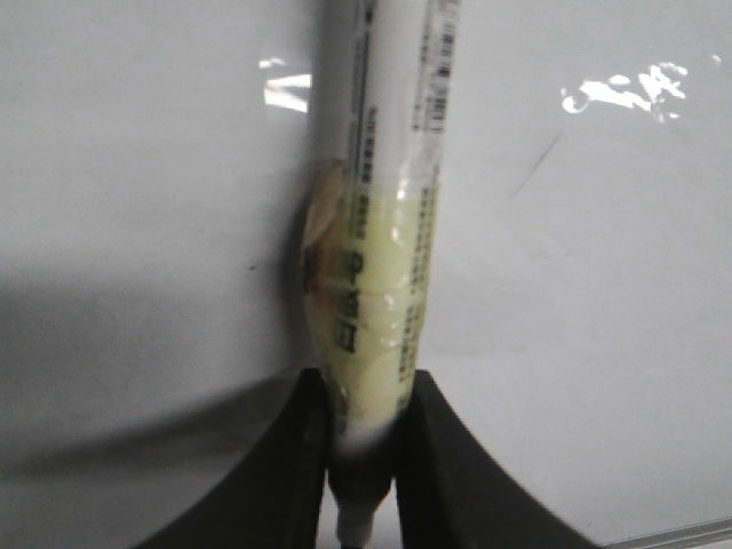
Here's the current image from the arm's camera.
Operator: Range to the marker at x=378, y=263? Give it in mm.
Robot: Roughly 91 mm.
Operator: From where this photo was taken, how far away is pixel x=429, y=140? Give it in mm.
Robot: It's roughly 89 mm from the lens.
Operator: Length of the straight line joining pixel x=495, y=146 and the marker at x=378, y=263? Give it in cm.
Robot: Just about 4.7 cm.
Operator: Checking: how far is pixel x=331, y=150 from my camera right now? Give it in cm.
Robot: 11.3 cm from the camera.
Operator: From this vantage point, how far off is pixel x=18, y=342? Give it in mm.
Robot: About 112 mm.
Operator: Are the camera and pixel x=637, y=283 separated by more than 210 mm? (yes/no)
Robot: No
